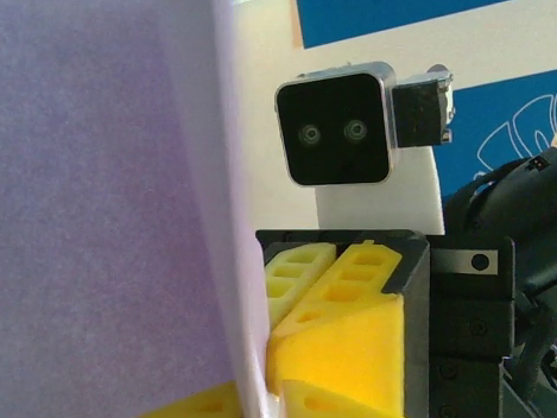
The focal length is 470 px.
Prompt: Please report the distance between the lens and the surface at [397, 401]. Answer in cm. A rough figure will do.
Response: That's 12 cm.

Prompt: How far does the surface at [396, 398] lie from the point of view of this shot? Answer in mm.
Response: About 122 mm.

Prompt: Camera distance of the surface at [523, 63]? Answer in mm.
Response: Roughly 689 mm.

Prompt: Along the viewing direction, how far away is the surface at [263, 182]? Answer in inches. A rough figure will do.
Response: Around 29 in.

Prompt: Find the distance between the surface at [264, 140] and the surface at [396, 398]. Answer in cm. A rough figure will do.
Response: The distance is about 65 cm.

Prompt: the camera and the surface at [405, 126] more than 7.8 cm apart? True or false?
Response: True.

